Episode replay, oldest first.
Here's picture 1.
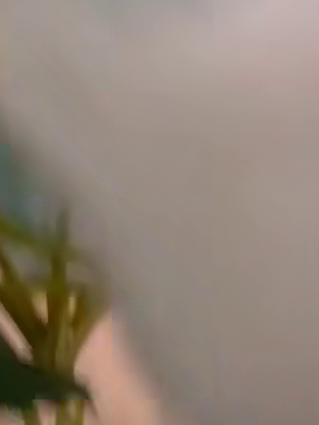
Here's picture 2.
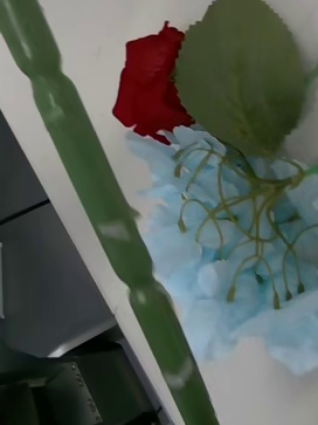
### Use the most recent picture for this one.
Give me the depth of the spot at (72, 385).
~61.8 cm

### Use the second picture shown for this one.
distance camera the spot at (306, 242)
~28.3 cm

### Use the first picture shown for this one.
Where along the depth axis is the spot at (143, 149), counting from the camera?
~12.1 cm

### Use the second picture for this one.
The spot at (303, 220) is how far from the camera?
~28.3 cm

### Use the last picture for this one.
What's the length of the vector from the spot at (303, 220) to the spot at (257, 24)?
~12.3 cm

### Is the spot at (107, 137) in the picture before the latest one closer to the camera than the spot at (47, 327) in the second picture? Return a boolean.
true

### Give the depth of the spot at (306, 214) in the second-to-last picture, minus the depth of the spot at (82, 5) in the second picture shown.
-33.3 cm

